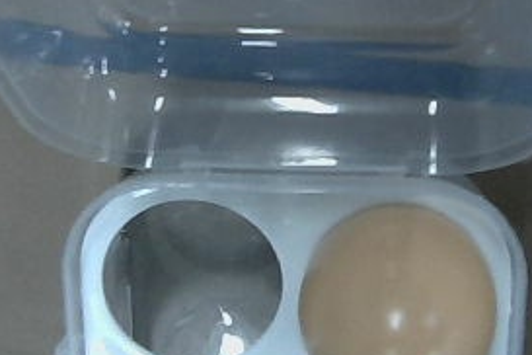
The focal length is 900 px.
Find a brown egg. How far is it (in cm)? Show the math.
Location: (398, 297)
Opposite edges: (301, 311), (494, 311)
Size in the image = 494 - 301 = 193 px
Real size ≈ 4.0 cm
Depth = focal length * real size / size in the image = 900 * 4.0 / 193 = 18.7 cm
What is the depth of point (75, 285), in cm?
20.3
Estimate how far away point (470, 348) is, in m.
0.184
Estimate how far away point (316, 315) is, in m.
0.185
